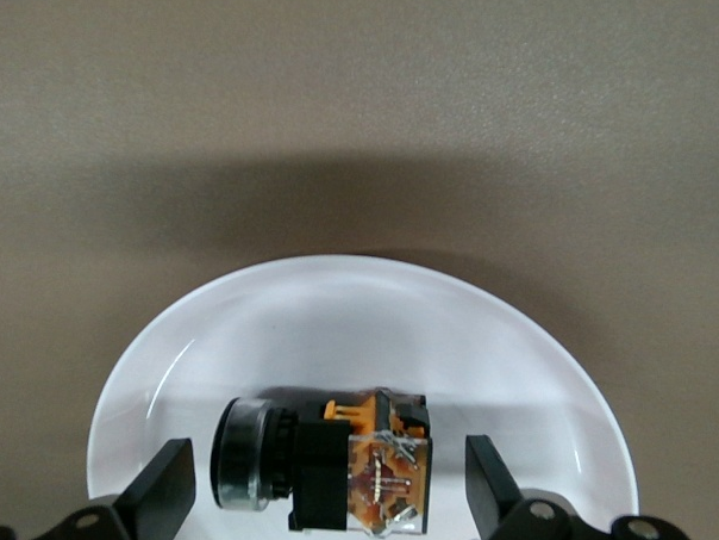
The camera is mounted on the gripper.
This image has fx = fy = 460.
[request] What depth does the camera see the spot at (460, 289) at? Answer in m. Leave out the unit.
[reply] 0.145
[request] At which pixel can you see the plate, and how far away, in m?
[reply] (357, 311), 0.156 meters
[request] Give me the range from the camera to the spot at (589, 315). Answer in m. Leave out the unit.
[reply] 0.154
